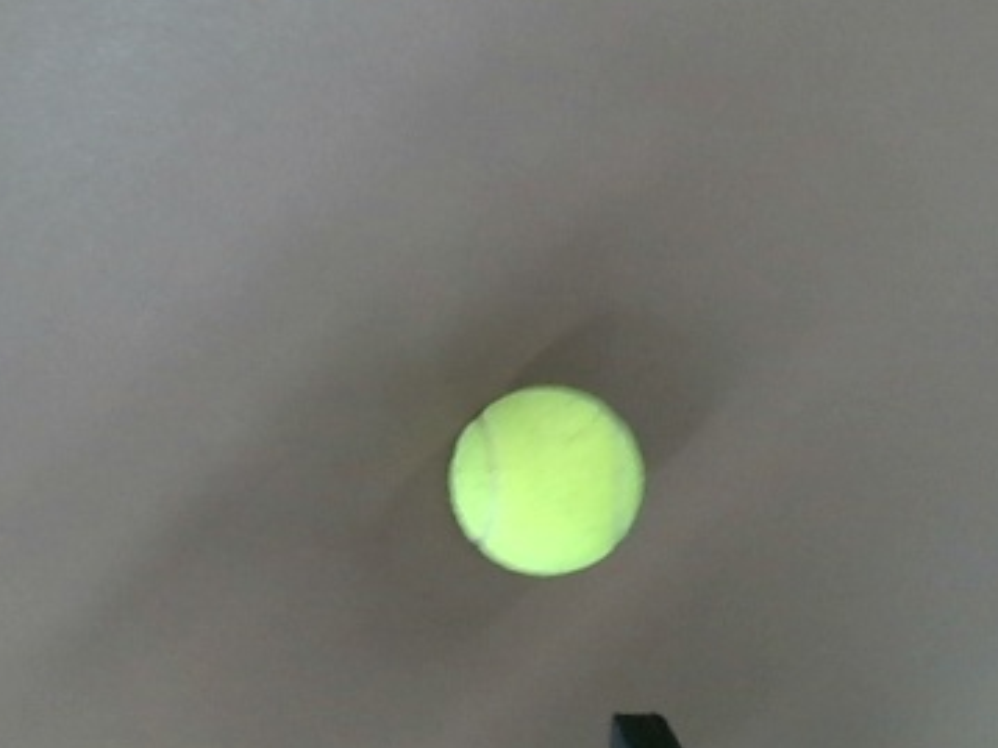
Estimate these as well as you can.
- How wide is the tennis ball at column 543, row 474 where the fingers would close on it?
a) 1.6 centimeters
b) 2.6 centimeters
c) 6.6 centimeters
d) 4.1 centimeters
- c) 6.6 centimeters
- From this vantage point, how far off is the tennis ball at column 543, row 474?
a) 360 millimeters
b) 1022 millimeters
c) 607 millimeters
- a) 360 millimeters
